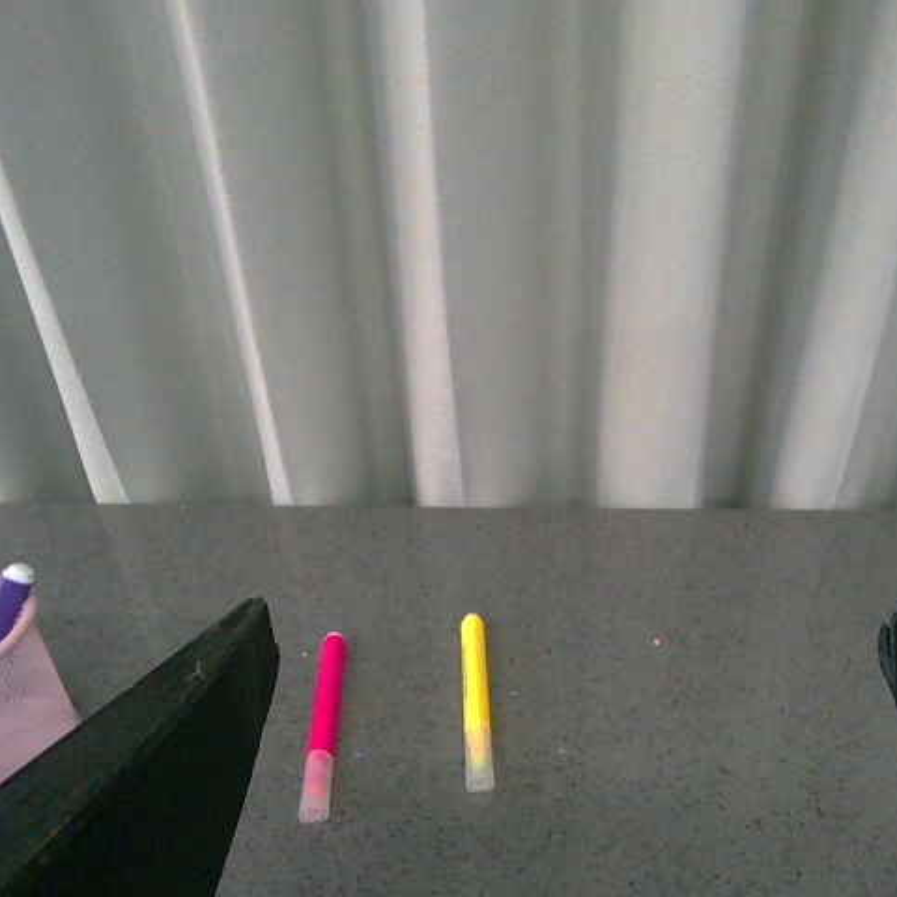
end effector move to the pink pen (L/R, U/D, F/B) = Left 11.5 centimetres, down 28.1 centimetres, forward 22.4 centimetres
the yellow marker lateral position vs fingertips = Left 2.9 centimetres
forward gap from fingertips along the gripper's axis to the yellow marker = 25.7 centimetres
vertical aim offset for the yellow marker, gripper frame = Down 28.1 centimetres
